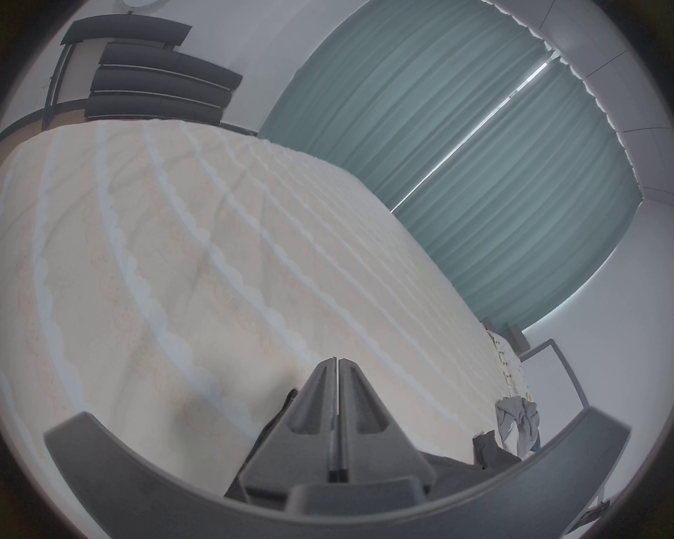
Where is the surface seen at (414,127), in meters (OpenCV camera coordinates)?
(0.608, -1.102, 1.118)

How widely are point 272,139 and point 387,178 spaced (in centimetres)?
130.1

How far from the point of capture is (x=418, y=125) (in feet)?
3.60

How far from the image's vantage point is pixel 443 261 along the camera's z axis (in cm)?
138.2

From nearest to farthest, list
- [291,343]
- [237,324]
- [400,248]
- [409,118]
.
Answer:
[237,324] < [291,343] < [400,248] < [409,118]

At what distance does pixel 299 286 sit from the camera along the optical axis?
0.671 feet

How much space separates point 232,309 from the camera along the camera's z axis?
137mm

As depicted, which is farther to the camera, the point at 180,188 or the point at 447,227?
the point at 447,227

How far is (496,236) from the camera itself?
113.1 centimetres

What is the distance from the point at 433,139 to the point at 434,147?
0.07 m

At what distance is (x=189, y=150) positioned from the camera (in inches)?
7.99

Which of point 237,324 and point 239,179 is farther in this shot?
point 239,179

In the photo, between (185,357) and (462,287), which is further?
(462,287)

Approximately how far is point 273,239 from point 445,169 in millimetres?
1478

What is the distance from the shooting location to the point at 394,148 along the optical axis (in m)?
1.24

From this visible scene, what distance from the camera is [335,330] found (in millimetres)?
199

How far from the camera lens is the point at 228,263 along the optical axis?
16.0 centimetres

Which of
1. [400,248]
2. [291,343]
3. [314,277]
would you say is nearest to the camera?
[291,343]

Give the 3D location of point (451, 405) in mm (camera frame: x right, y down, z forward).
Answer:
(212, 248, 250)

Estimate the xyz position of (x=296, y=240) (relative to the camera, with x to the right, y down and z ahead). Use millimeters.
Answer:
(-55, -41, 254)

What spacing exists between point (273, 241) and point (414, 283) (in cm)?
42.1

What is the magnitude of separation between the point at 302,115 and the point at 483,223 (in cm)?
186.2

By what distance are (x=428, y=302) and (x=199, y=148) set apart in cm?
62.9
